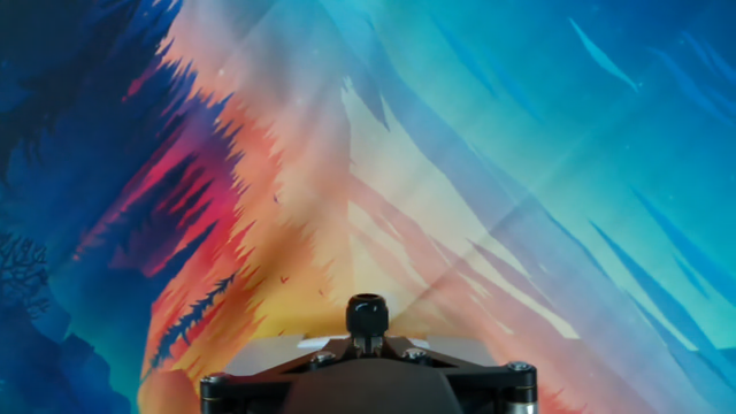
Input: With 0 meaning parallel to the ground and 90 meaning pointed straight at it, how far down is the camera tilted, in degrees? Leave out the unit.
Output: 84
